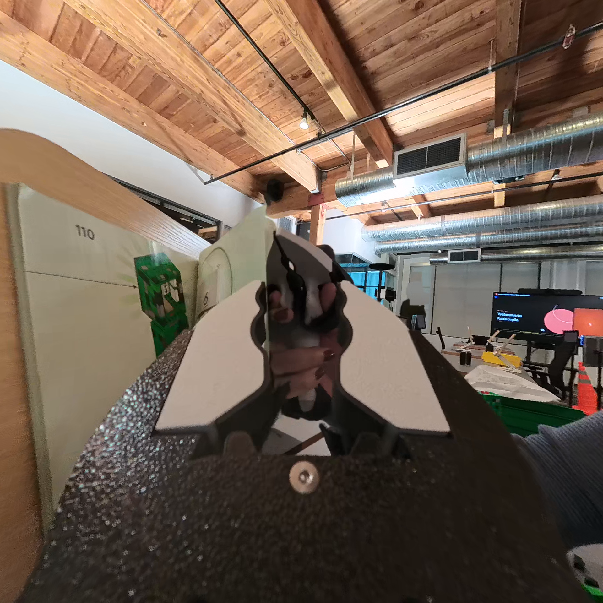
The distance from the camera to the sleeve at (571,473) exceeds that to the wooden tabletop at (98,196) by 0.07 metres.
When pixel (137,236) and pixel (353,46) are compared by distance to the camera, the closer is pixel (137,236).
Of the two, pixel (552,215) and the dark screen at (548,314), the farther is the dark screen at (548,314).
